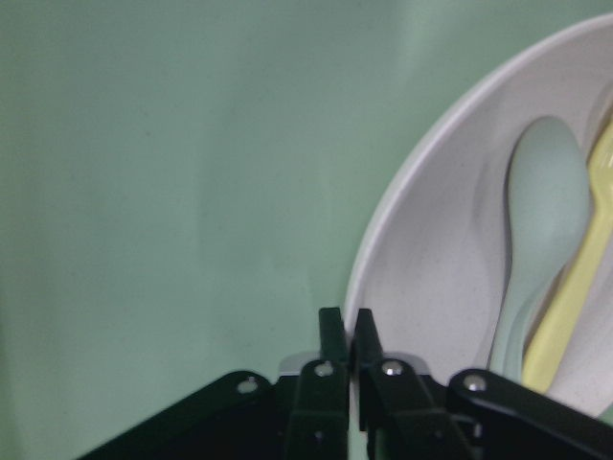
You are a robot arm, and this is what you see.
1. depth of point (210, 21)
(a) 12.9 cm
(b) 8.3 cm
a
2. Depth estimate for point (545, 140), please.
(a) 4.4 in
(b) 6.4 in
b
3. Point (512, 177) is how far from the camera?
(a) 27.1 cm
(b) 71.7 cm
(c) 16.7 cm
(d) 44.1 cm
c
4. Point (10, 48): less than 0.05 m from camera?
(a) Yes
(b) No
b
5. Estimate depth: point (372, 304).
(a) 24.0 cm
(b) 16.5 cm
b
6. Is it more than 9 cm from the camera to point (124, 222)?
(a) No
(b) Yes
b
